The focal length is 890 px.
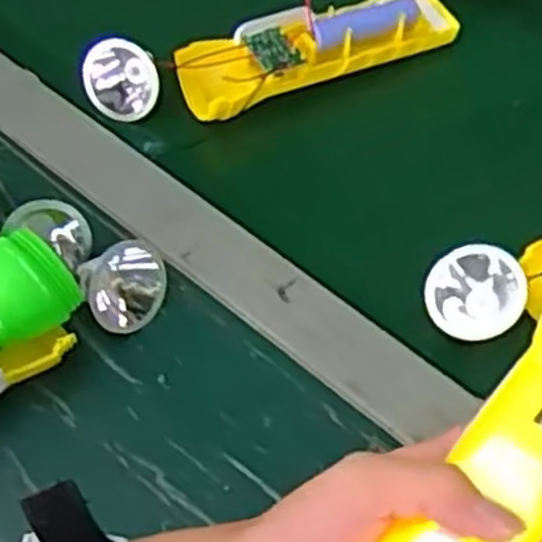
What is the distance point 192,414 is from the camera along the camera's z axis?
1.323 ft

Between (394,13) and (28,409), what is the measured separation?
0.302 meters

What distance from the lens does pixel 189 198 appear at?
0.470 metres

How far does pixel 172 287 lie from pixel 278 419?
0.088m

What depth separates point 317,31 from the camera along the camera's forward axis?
51.3 cm

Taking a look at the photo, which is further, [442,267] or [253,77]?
[253,77]

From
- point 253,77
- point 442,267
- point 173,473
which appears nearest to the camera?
point 173,473

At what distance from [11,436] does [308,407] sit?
137 mm

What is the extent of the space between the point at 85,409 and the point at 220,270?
10.0cm

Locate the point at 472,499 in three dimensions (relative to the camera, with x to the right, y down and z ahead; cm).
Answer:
(6.4, 7.2, 28.3)

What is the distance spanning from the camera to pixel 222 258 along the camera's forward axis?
17.93 inches

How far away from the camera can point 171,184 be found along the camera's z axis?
47.8 cm

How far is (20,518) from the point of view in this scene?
372 millimetres

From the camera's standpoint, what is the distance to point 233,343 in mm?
424

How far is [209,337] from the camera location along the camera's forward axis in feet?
1.394

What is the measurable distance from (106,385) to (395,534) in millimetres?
166

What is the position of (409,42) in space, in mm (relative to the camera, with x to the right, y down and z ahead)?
(78, -130, 533)

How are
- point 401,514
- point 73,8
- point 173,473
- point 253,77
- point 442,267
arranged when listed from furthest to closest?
1. point 73,8
2. point 253,77
3. point 442,267
4. point 173,473
5. point 401,514

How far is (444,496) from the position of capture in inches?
11.17

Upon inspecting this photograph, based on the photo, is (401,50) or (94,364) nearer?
(94,364)

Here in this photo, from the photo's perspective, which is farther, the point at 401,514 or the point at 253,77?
the point at 253,77

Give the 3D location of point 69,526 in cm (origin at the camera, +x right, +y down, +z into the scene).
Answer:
(-7.3, 9.3, 31.5)

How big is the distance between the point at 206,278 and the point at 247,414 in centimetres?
7.9
